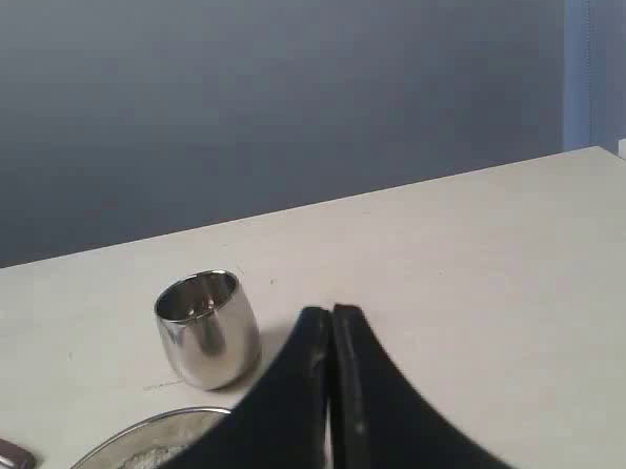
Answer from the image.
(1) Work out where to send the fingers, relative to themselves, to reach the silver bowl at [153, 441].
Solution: 10.5 cm to the left, 16.6 cm down, 14.0 cm forward.
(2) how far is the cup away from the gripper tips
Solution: 28.5 cm.
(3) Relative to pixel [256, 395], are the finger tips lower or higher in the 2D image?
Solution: Higher.
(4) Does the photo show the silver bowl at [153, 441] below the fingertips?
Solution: Yes.
